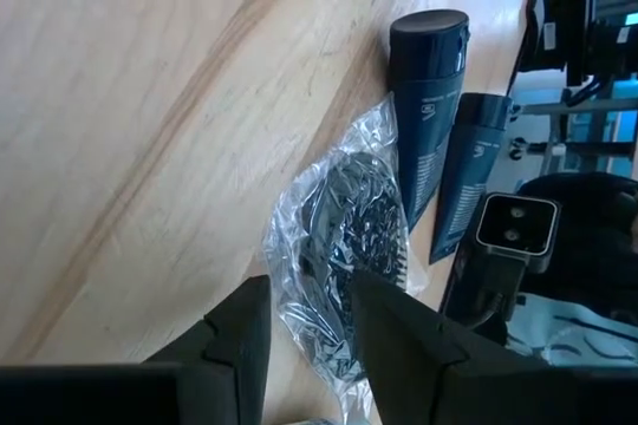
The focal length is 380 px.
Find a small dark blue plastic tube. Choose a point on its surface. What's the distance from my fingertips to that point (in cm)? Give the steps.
Where the fingertips would meet: pixel (309, 283), depth ≈ 11.0 cm
Small dark blue plastic tube: pixel (481, 118), depth ≈ 22.4 cm
Ahead = object depth - fingertip depth = 22.4 - 11.0 = 11.4 cm
Right of the fingertips ≈ 11.2 cm
Down from the fingertips ≈ -7.7 cm
Straight-line distance = sqrt(ahead^2 + right^2 + down^2) = sqrt(11.4^2 + 11.2^2 + (-7.7)^2) = 17.7 cm
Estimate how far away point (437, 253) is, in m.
0.25
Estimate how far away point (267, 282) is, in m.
0.10
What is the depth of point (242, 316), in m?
0.07
